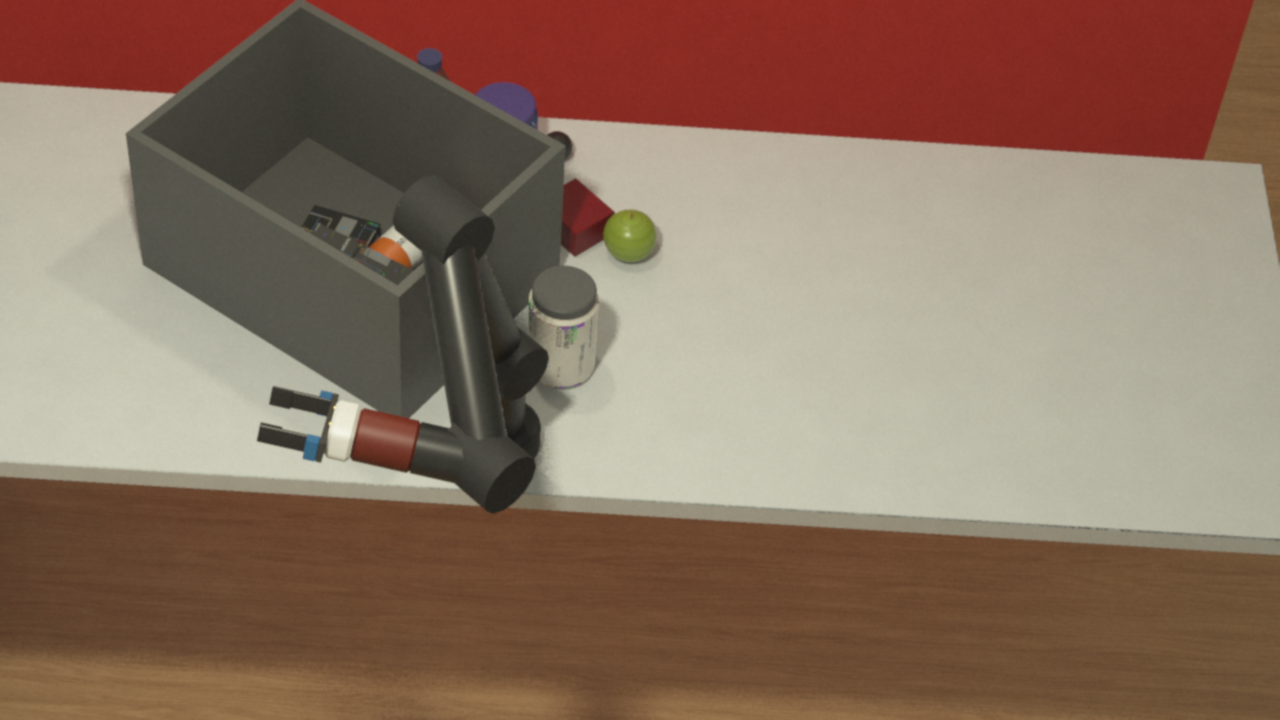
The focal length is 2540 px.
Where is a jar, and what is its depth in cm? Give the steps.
Pixel: (565, 323)
Opposite edges: (558, 387), (566, 266)
Apparent size = sqrt((566 - 558)**2 + (387 - 266)**2) = 121 px
Physical size ~ 14.7 cm
Depth = focal length * physical size / apparent size = 2540 * 14.7 / 121 = 308.6 cm
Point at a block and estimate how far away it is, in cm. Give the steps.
Pixel: (582, 218)
Opposite edges: (561, 237), (596, 197)
Apparent size = sqrt((596 - 561)**2 + (237 - 197)**2) = 53 px
Physical size ~ 6.8 cm
Depth = focal length * physical size / apparent size = 2540 * 6.8 / 53 = 325.9 cm
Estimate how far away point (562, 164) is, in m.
2.94
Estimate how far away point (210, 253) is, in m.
2.94
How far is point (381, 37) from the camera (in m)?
3.52
